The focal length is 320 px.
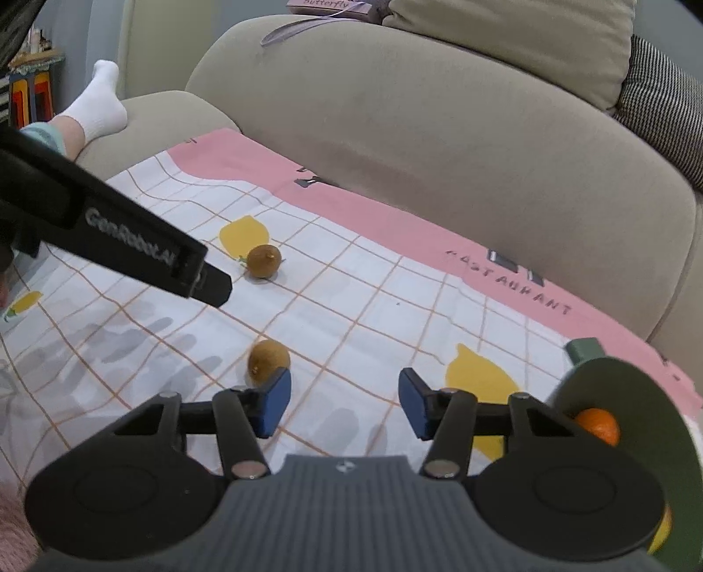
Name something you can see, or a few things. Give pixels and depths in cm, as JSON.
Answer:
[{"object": "beige sofa", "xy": [439, 131], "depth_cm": 39.1}, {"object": "checked white-and-pink cloth", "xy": [351, 308], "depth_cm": 25.1}]

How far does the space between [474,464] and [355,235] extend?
0.241 m

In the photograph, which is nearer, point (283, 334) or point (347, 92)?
point (283, 334)

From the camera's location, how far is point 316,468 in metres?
0.056

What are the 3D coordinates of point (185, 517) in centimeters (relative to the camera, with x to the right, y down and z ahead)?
(-2.6, 3.6, 4.0)

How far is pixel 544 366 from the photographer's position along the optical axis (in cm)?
24.8

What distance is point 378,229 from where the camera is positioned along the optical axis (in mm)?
357

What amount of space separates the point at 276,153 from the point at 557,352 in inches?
18.15

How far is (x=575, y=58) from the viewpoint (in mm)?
304

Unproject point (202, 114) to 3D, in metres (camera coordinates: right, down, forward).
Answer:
(-0.249, -0.317, 0.471)

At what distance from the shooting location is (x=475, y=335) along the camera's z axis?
0.259m

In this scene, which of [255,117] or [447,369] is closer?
[447,369]

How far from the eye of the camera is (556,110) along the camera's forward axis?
33.2 centimetres

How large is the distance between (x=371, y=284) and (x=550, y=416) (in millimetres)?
213

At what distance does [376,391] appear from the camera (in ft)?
0.653

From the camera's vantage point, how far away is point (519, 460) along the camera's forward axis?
0.055 metres

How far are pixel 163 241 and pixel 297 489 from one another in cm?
7.8

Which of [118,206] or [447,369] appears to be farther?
[447,369]
